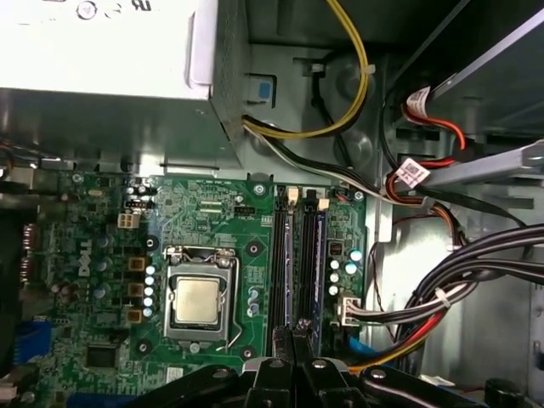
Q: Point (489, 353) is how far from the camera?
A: I'd estimate 263 mm.
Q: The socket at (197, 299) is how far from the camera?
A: I'd estimate 237 mm.
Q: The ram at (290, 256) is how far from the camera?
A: I'd estimate 238 mm.
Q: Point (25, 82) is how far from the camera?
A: I'd estimate 104 mm.
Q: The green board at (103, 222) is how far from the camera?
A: I'd estimate 243 mm.
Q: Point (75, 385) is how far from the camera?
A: I'd estimate 238 mm.
